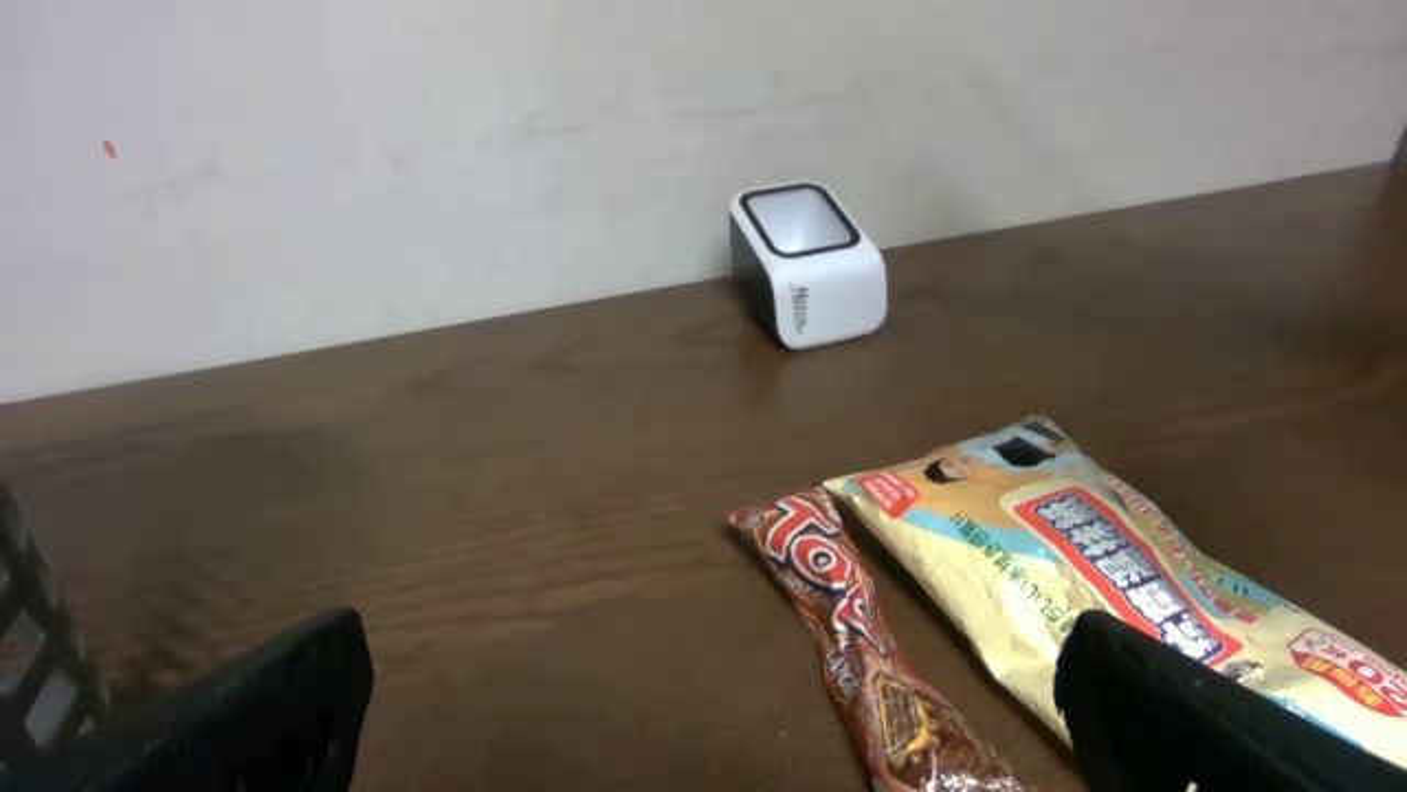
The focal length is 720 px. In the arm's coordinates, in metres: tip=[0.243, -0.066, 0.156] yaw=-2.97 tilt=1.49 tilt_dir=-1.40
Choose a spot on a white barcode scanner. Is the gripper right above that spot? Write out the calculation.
White barcode scanner: at (807, 262)
Going straight down, the gripper lands: below the image
Error right in the image ≈ 0.064 m
Error up in the image ≈ 0.409 m
Image right, in the arm's axes = (cos(yaw), sin(yaw)) = (cos(-2.97), sin(-2.97)) = (-0.985, -0.171)
Image up, in the arm's axes = (-sin(yaw), cos(yaw)) = (0.171, -0.985)
Move = error right × image right + error up × image up = 0.064 × (-0.985, -0.171) + 0.409 × (0.171, -0.985) = (0.007, -0.414) m
Target = tip + move = (0.243, -0.066) + (0.007, -0.414) = (0.250, -0.480) m
Length of the move = √(0.007² + (-0.414)²) = 0.414 m
Lined up (within 0.02 m)? 0.414 ≥ 0.02, so no
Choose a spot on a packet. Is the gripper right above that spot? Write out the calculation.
Packet: at (1034, 542)
Going straight down, the gripper lands: below the image
Error right in the image ≈ 0.124 m
Error up in the image ≈ 0.149 m
Image right, in the arm's axes = (cos(yaw), sin(yaw)) = (cos(-2.97), sin(-2.97)) = (-0.985, -0.171)
Image up, in the arm's axes = (-sin(yaw), cos(yaw)) = (0.171, -0.985)
Move = error right × image right + error up × image up = 0.124 × (-0.985, -0.171) + 0.149 × (0.171, -0.985) = (-0.097, -0.168) m
Target = tip + move = (0.243, -0.066) + (-0.097, -0.168) = (0.146, -0.234) m
Length of the move = √((-0.097)² + (-0.168)²) = 0.194 m
Lined up (within 0.02 m)? 0.194 ≥ 0.02, so no
